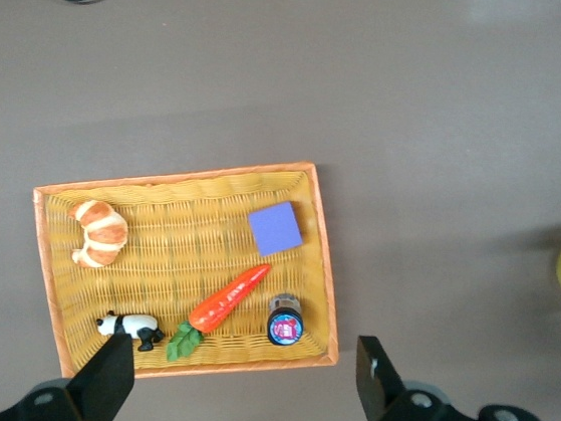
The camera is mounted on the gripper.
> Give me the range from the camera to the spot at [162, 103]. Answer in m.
0.585 meters
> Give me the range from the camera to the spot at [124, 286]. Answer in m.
0.594 meters
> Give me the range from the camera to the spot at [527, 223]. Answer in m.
0.600 meters
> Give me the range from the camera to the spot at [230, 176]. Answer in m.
0.532 meters
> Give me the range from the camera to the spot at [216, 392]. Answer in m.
0.609 meters
